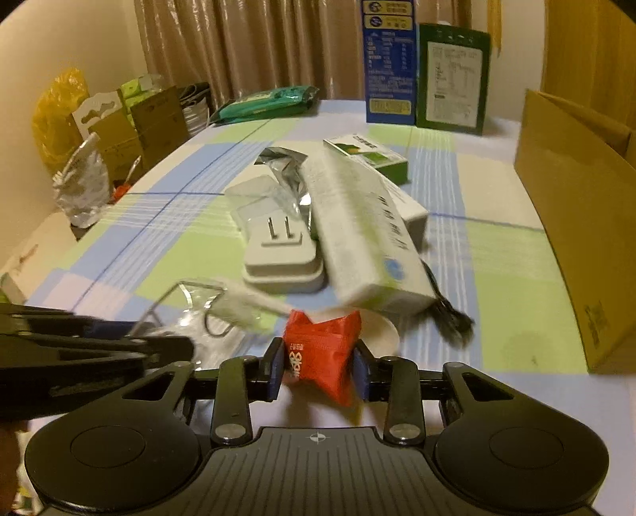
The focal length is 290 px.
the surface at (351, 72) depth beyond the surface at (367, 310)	40.9 inches
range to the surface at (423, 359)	7.0 inches
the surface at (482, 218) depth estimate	10.9 inches
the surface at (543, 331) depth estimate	6.9 inches
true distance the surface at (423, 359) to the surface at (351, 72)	57.8 inches
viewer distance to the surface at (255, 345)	7.8 inches
